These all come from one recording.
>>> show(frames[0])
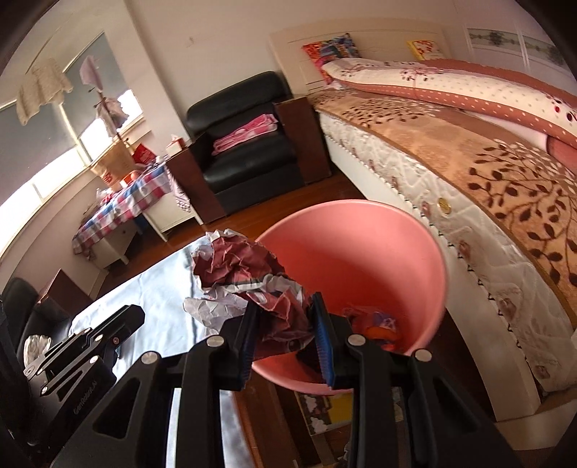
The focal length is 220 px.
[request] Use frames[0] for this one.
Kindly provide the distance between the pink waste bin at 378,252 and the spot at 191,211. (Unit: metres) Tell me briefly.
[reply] The distance is about 1.410 m.
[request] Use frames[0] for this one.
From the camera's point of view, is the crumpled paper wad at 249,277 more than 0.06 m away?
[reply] Yes.
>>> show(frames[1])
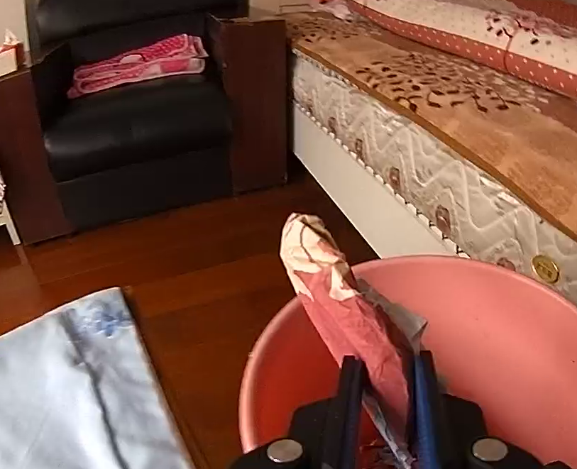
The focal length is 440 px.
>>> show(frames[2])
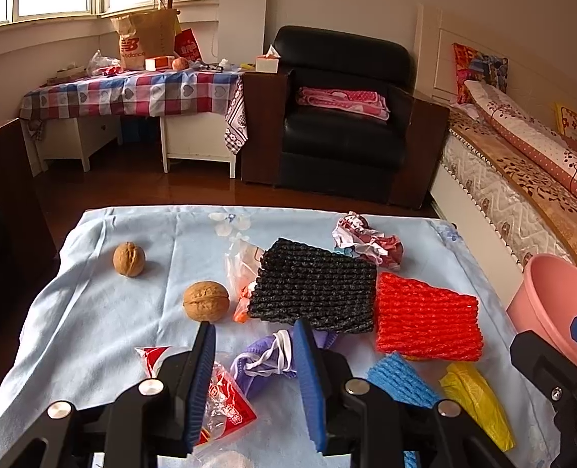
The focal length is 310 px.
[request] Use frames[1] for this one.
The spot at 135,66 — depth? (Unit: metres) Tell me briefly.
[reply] 1.312 m.
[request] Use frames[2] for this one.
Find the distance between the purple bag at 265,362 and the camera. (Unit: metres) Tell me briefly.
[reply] Somewhere near 0.205 m.
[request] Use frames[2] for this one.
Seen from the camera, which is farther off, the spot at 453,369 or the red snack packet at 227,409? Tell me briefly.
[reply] It's the spot at 453,369.
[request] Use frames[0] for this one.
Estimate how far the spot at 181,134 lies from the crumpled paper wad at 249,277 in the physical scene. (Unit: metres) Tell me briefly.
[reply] Around 1.948 m, point to point.
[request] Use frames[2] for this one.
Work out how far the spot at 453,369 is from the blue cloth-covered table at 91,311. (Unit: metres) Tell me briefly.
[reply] Roughly 0.328 m in a straight line.
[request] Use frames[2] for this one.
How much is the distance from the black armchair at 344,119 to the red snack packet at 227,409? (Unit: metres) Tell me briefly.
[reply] 1.350 m
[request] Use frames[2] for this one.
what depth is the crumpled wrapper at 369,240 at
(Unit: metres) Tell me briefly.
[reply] Maybe 0.344 m.
